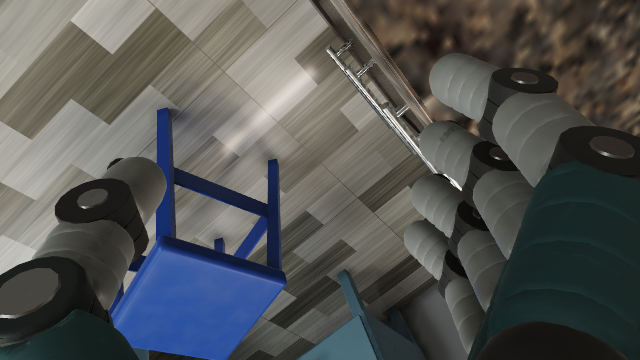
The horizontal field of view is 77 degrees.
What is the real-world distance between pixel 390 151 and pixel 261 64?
495 millimetres

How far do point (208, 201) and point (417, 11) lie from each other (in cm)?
111.5

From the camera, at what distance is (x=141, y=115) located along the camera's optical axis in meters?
1.01

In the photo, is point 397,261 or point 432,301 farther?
point 432,301

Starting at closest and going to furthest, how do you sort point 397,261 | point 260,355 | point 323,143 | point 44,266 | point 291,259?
point 44,266, point 323,143, point 291,259, point 397,261, point 260,355

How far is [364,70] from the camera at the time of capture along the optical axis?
1.847 ft

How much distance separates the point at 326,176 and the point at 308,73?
0.34m

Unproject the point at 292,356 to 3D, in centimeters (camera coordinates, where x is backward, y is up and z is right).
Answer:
(-174.3, -76.7, -12.0)

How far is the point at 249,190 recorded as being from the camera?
3.989 feet

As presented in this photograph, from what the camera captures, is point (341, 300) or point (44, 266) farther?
point (341, 300)

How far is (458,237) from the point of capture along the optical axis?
0.13 metres

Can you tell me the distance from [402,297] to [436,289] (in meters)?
0.15

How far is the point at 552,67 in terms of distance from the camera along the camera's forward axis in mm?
188

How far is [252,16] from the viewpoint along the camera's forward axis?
95.0 centimetres

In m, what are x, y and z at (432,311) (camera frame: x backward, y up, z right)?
(-1.657, -0.543, 0.465)

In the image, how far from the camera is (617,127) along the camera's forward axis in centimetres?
22.2

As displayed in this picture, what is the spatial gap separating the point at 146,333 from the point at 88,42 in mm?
640

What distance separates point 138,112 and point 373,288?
3.618 feet

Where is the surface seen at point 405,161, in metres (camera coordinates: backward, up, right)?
(-1.311, 0.060, 0.279)

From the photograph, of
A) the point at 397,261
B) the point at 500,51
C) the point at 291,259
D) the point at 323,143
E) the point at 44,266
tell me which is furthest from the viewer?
the point at 397,261

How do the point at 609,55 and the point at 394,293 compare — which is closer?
the point at 609,55

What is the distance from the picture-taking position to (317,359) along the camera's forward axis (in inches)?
52.71

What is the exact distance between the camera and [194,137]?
3.535ft
